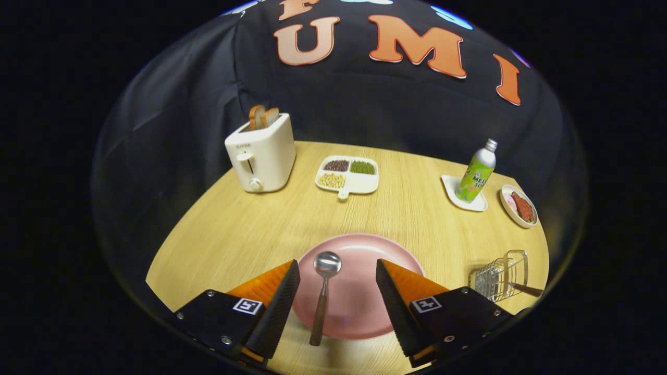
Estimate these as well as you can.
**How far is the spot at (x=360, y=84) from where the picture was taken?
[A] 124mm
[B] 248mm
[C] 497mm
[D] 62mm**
C

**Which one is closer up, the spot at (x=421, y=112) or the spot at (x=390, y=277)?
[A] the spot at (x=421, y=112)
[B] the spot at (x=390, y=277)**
B

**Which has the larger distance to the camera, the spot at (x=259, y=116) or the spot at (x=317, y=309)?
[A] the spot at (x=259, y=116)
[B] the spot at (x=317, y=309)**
A

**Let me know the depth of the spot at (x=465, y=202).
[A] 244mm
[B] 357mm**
B

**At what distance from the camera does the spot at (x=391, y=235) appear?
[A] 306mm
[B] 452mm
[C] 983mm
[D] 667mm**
A

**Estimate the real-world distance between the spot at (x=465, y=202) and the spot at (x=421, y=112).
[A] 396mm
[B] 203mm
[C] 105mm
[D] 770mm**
A

